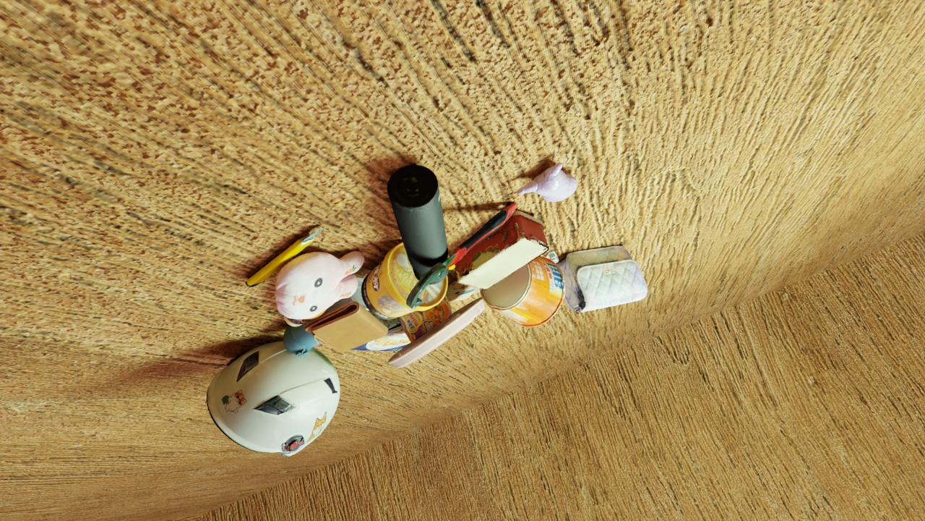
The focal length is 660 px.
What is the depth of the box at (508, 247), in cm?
118.5
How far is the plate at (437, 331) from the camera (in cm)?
132.7
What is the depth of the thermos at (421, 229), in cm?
97.4
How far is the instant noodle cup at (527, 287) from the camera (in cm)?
131.3
